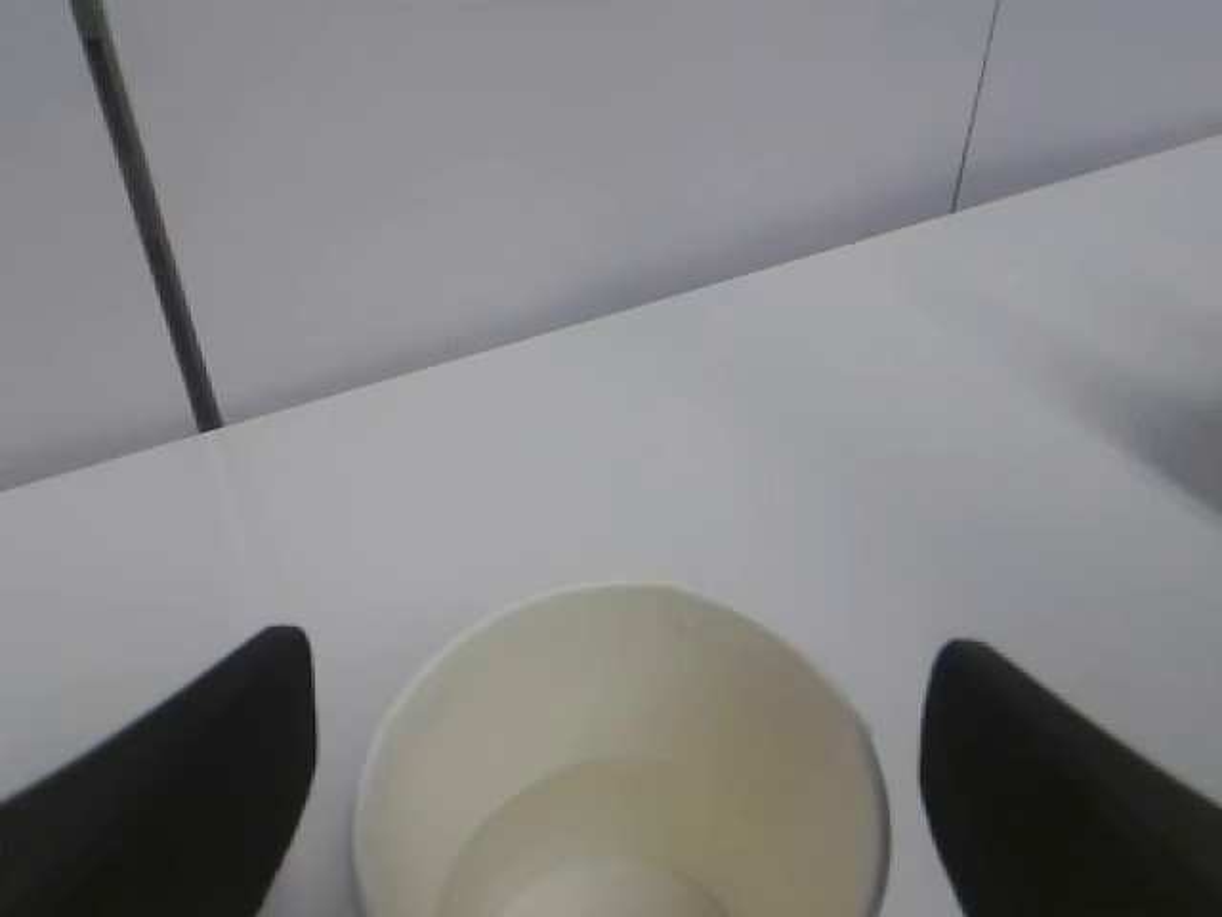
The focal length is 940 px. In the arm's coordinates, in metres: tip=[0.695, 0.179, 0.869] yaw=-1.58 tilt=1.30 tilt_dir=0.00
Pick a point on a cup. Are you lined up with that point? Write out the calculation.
Cup: at (623, 763)
Where the gripper would land if lowered vertically: below the picture
Error right in the picture ≈ -0.002 m
Error up in the picture ≈ 0.024 m
Picture right, in the arm's axes = (cos(yaw), sin(yaw)) = (cos(-1.58), sin(-1.58)) = (-0.009, -1.000)
Picture up, in the arm's axes = (-sin(yaw), cos(yaw)) = (1.000, -0.009)
Move = error right × picture right + error up × picture up = -0.002 × (-0.009, -1.000) + 0.024 × (1.000, -0.009) = (0.024, 0.002) m
New position = tip + move = (0.695, 0.179) + (0.024, 0.002) = (0.719, 0.181) m
Distance to move = √(0.024² + 0.002²) = 0.024 m
Lined up (within 0.02 m)? 0.024 ≥ 0.02, so no
